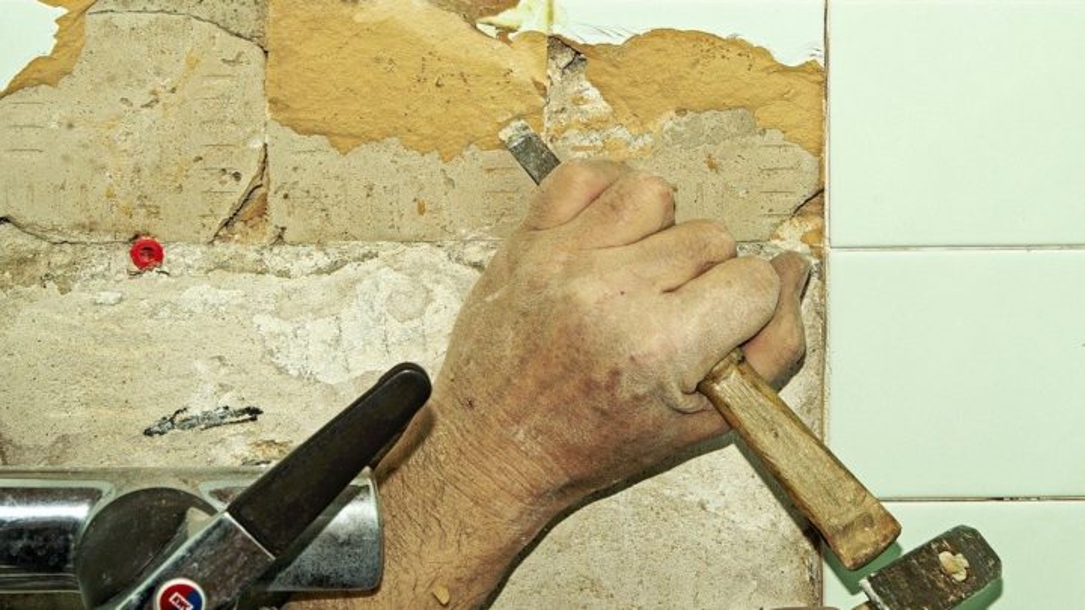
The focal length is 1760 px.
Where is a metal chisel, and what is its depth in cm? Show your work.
Pixel: (769, 425)
Edge pixels: (507, 127), (880, 552)
Size in pixels = √((880 - 507)² + (552 - 127)²) = 565 px
Actual size ≈ 24.0 cm
Distance = focal length · actual size / size in pixels = 1760 · 24.0 / 565 = 74.8 cm
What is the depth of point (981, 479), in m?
0.85
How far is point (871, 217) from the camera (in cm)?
84.2
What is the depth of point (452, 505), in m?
0.79
